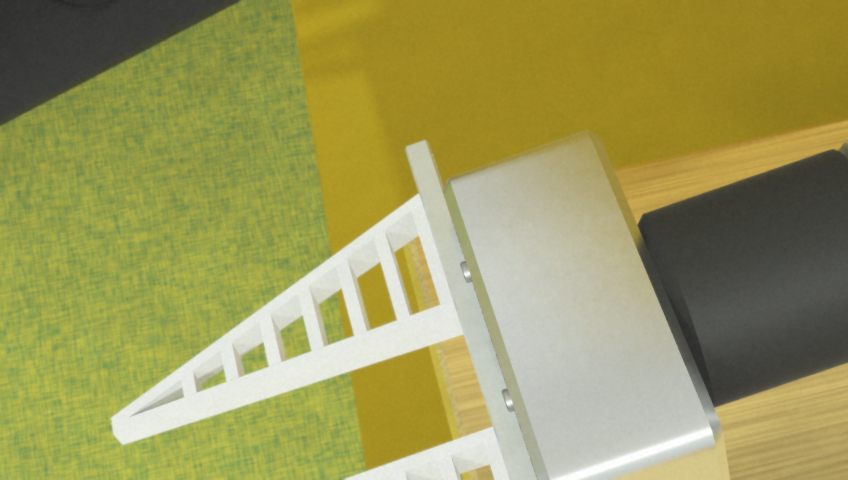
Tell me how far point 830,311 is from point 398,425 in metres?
0.93

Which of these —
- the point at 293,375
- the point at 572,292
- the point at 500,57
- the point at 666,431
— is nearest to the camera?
the point at 666,431

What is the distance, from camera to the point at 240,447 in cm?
138.7

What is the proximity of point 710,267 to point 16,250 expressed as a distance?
124.8cm

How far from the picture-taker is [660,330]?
0.31 meters

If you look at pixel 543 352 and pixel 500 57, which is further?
pixel 500 57

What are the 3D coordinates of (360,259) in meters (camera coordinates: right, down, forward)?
(-0.015, 0.005, 0.365)

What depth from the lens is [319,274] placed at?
360 mm

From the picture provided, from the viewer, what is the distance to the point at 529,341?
317 mm

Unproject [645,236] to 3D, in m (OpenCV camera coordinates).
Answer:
(0.048, -0.001, 0.329)

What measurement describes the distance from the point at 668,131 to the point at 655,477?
598 millimetres

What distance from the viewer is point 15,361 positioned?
4.682 ft

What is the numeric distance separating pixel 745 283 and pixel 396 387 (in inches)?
33.39

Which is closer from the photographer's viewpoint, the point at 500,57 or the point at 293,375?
the point at 293,375

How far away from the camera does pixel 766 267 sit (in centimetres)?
31.5

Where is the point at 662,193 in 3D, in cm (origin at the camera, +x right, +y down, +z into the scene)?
(7.5, -1.5, 47.4)

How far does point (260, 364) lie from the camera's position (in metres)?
1.42

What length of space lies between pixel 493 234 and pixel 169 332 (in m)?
1.14

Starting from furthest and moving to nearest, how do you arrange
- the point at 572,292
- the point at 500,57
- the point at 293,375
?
1. the point at 500,57
2. the point at 293,375
3. the point at 572,292

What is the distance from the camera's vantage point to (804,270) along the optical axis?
1.032 feet

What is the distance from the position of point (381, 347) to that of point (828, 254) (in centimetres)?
10.2

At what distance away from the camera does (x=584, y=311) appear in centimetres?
31.8

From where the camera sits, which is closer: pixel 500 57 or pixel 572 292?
pixel 572 292
